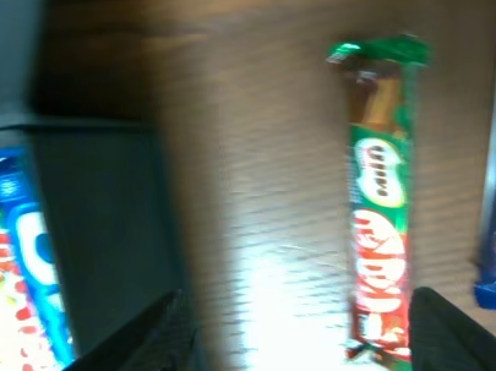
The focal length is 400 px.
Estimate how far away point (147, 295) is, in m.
0.163
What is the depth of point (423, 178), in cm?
17.9
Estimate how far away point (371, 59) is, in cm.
15.9
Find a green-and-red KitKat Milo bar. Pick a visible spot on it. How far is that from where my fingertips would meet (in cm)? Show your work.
Where the fingertips would meet: at (293, 320), depth ≈ 9.5 cm
Green-and-red KitKat Milo bar: at (380, 61), depth ≈ 15.8 cm
Ahead = object depth - fingertip depth = 15.8 - 9.5 = 6.3 cm
Right of the fingertips ≈ 3.4 cm
Down from the fingertips ≈ -8.0 cm
Distance = √(ahead² + right² + down²) = √(6.3² + 3.4² + (-8.0)²) = 10.7 cm
